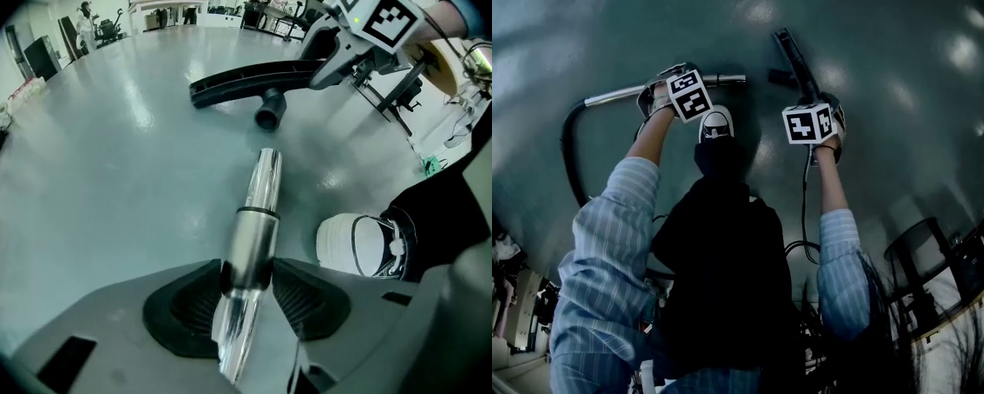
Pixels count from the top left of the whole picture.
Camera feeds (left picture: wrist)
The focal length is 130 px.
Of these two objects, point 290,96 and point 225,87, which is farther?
point 290,96

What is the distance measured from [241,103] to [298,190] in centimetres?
18.2

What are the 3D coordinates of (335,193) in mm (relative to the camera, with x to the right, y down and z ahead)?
(148, -5, 191)

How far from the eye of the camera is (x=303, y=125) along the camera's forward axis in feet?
0.71

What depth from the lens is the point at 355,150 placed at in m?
0.23

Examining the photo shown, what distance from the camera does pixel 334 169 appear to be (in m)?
0.20

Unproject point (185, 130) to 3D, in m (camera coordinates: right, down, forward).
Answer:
(-0.092, -0.102, 0.180)

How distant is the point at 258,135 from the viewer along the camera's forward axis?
0.641 ft

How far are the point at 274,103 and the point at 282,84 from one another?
0.05 meters

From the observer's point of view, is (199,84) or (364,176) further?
(364,176)

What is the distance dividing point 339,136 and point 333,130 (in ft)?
0.05

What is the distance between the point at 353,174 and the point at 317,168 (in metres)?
0.09

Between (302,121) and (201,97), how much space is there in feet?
0.62

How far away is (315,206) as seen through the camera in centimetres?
18.1

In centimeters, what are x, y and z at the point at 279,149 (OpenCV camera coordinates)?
(5.2, -7.3, 19.4)

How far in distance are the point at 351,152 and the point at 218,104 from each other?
0.28 meters

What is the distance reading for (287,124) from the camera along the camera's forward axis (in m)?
0.21

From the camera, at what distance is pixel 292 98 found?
0.761ft

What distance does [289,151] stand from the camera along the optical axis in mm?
196

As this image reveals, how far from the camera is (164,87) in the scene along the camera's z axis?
0.643 ft
